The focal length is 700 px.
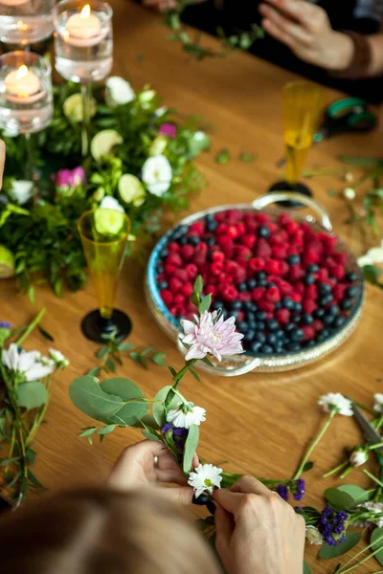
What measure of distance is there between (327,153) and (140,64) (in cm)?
58

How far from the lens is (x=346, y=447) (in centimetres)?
109

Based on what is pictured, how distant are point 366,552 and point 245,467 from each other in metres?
0.21

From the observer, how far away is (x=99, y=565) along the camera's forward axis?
520mm

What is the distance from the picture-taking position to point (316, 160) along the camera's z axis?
1.61 m

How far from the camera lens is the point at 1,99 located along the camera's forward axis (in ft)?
4.09

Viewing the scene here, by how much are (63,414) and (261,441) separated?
315 millimetres

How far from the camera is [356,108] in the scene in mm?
1715

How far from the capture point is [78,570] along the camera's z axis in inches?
20.2

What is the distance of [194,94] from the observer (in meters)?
1.77

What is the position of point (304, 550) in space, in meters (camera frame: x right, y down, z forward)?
(0.15, 0.36, 0.95)

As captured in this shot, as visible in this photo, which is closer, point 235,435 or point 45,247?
point 235,435

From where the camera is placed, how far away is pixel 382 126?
5.54 feet

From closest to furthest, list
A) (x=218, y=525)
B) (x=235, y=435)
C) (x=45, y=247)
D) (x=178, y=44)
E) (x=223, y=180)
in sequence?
(x=218, y=525) → (x=235, y=435) → (x=45, y=247) → (x=223, y=180) → (x=178, y=44)

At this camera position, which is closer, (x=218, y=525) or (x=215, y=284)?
(x=218, y=525)

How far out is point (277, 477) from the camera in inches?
41.2

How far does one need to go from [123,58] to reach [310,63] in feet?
1.79

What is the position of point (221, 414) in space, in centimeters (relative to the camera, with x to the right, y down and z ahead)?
(5, 21, 113)

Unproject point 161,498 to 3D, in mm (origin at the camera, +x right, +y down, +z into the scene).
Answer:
(-27, 191, 630)

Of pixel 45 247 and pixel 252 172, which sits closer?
pixel 45 247

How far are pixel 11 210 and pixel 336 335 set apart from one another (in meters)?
0.63

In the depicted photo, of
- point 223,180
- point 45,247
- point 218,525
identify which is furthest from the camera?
point 223,180

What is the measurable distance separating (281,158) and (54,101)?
0.53 m
